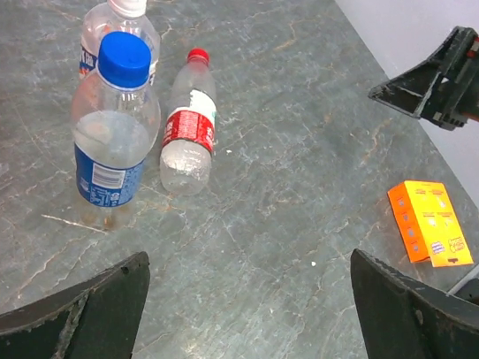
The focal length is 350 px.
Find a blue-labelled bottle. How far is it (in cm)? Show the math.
Location: (116, 106)
Opposite edges: (73, 133), (158, 128)
Size in the image = √((158 - 73)² + (133 - 128)²) = 85 px
True size ≈ 6.1 cm
Depth = focal length · true size / size in the image = 350 · 6.1 / 85 = 25.1 cm
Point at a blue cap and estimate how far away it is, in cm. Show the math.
Location: (123, 59)
Opposite edges: (120, 87), (127, 33)
Size in the image = √((127 - 120)² + (87 - 33)²) = 54 px
True size ≈ 3.3 cm
Depth = focal length · true size / size in the image = 350 · 3.3 / 54 = 21.4 cm
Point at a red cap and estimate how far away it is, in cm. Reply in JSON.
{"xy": [198, 53], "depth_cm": 50.0}
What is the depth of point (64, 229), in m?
0.373
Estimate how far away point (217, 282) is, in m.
0.422
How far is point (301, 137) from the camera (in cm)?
59.0
